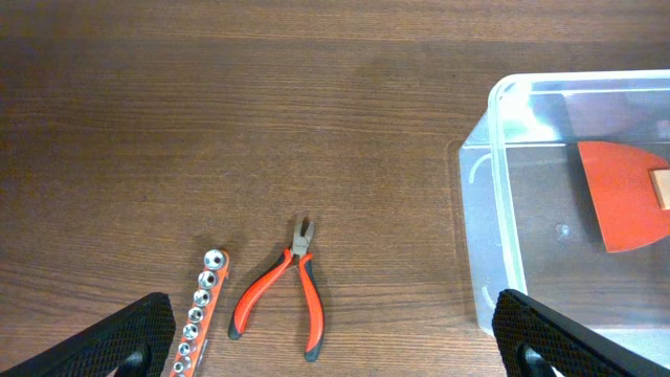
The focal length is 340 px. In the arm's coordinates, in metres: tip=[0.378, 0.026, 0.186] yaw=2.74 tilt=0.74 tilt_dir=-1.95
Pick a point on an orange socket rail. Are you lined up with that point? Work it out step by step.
Orange socket rail: pixel (192, 346)
Spot straight below the gripper: (339, 296)
Gap right in the image ≈ -0.114 m
Gap up in the image ≈ -0.038 m
Image right, in the arm's axes = (cos(yaw), sin(yaw)) = (cos(2.74), sin(2.74)) = (-0.920, 0.391)
Image up, in the arm's axes = (-sin(yaw), cos(yaw)) = (-0.391, -0.920)
Move = gap right × image right + gap up × image up = -0.114 × (-0.920, 0.391) + (-0.038) × (-0.391, -0.920) = (0.120, -0.010) m
Target = tip + move = (0.378, 0.026) + (0.120, -0.010) = (0.498, 0.016) m
Length of the move = √(0.120² + (-0.010)²) = 0.120 m
Lined up (within 0.02 m)? 0.120 ≥ 0.02, so no
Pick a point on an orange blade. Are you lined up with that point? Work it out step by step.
Orange blade: pixel (633, 221)
Spot straight below the gripper: (339, 296)
Gap right in the image ≈ 0.247 m
Gap up in the image ≈ 0.060 m
Image right, in the arm's axes = (cos(yaw), sin(yaw)) = (cos(2.74), sin(2.74)) = (-0.920, 0.391)
Image up, in the arm's axes = (-sin(yaw), cos(yaw)) = (-0.391, -0.920)
Move = gap right × image right + gap up × image up = 0.247 × (-0.920, 0.391) + 0.060 × (-0.391, -0.920) = (-0.251, 0.041) m
Target = tip + move = (0.378, 0.026) + (-0.251, 0.041) = (0.127, 0.067) m
Length of the move = √((-0.251)² + 0.041²) = 0.254 m
Lined up (within 0.02 m)? 0.254 ≥ 0.02, so no
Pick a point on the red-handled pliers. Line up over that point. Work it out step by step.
Red-handled pliers: pixel (294, 251)
Spot straight below the gripper: (339, 296)
Gap right in the image ≈ -0.037 m
Gap up in the image ≈ 0.035 m
Image right, in the arm's axes = (cos(yaw), sin(yaw)) = (cos(2.74), sin(2.74)) = (-0.920, 0.391)
Image up, in the arm's axes = (-sin(yaw), cos(yaw)) = (-0.391, -0.920)
Move = gap right × image right + gap up × image up = -0.037 × (-0.920, 0.391) + 0.035 × (-0.391, -0.920) = (0.020, -0.047) m
Target = tip + move = (0.378, 0.026) + (0.020, -0.047) = (0.398, -0.021) m
Length of the move = √(0.020² + (-0.047)²) = 0.051 m
Lined up to begin with (within 0.02 m)? 0.051 ≥ 0.02, so no
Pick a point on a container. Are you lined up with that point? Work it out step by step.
Container: pixel (536, 247)
Spot straight below the gripper: (339, 296)
Gap right in the image ≈ 0.169 m
Gap up in the image ≈ 0.040 m
Image right, in the arm's axes = (cos(yaw), sin(yaw)) = (cos(2.74), sin(2.74)) = (-0.920, 0.391)
Image up, in the arm's axes = (-sin(yaw), cos(yaw)) = (-0.391, -0.920)
Move = gap right × image right + gap up × image up = 0.169 × (-0.920, 0.391) + 0.040 × (-0.391, -0.920) = (-0.171, 0.029) m
Target = tip + move = (0.378, 0.026) + (-0.171, 0.029) = (0.207, 0.055) m
Length of the move = √((-0.171)² + 0.029²) = 0.173 m
Lined up (within 0.02 m)? 0.173 ≥ 0.02, so no
